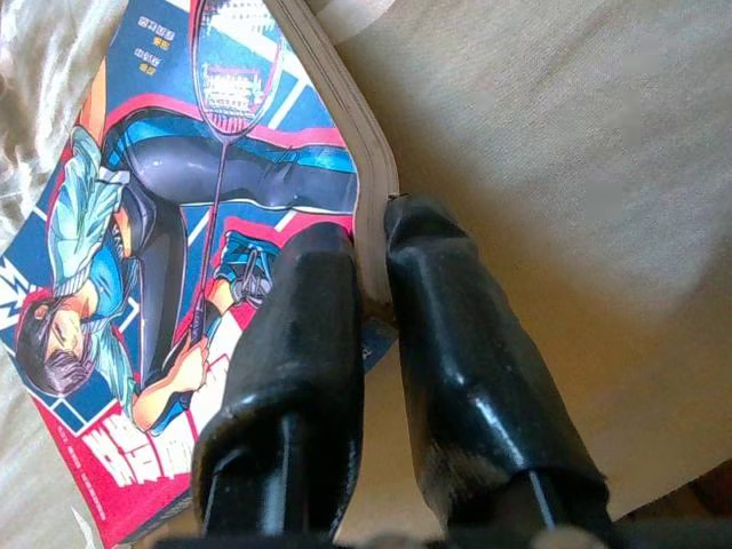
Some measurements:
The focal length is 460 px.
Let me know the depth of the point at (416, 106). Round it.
The camera is 12 centimetres from the point at (416, 106).
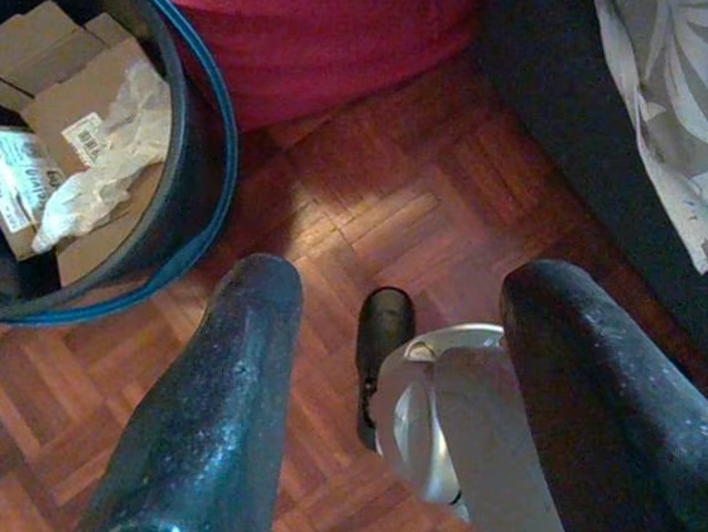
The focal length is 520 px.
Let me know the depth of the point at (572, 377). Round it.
The camera is 7 centimetres from the point at (572, 377).
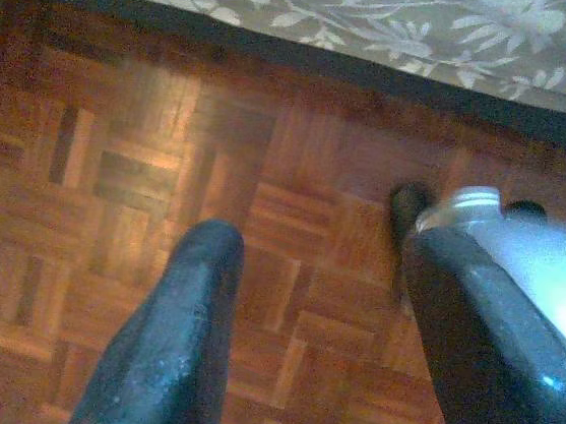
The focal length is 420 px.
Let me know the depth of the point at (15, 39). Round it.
The camera is 66 centimetres from the point at (15, 39).
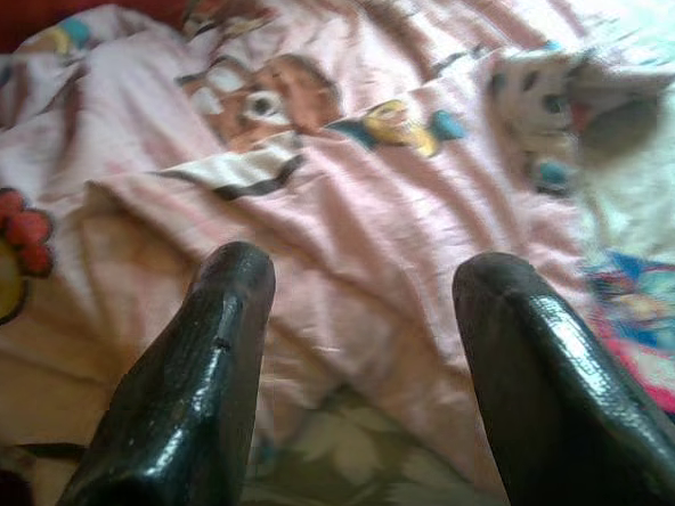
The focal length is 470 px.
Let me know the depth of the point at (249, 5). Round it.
The camera is 67 centimetres from the point at (249, 5).
